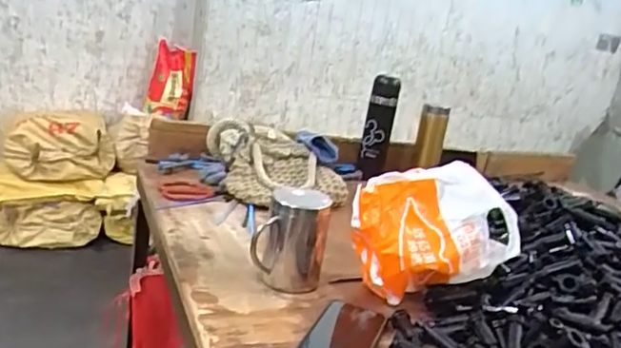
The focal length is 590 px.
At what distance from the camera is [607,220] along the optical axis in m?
0.947

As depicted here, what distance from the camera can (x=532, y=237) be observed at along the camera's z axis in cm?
90.4

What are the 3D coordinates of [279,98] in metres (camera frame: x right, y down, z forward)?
(-0.143, -0.349, 2.705)

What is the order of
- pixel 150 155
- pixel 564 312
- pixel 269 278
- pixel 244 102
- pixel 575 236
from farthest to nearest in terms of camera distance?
pixel 244 102 → pixel 150 155 → pixel 575 236 → pixel 269 278 → pixel 564 312

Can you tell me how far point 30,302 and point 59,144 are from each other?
0.636 metres

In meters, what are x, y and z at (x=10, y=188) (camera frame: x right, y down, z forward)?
(-1.102, 0.054, 2.156)

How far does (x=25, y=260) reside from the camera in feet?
7.231

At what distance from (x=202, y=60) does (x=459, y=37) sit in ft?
4.042

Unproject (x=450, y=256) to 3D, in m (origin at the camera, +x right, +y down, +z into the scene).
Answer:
(0.167, 0.099, 0.702)

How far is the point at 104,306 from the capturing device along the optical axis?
1772 millimetres

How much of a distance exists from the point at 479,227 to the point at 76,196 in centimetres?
186.5

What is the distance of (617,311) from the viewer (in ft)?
2.265

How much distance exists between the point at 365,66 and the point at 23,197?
1.616 meters

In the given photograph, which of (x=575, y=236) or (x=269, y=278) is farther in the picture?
(x=575, y=236)

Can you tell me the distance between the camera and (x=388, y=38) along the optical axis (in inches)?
108.13

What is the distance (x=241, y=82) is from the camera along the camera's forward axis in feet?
8.690

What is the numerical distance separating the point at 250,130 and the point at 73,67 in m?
1.763

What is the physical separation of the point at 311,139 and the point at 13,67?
1802mm

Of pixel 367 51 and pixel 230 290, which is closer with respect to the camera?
pixel 230 290

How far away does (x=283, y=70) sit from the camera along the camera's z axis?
2608mm

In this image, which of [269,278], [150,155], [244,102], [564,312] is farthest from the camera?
[244,102]

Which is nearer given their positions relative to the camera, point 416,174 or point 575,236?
point 416,174

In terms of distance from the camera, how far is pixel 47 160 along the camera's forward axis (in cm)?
214.8
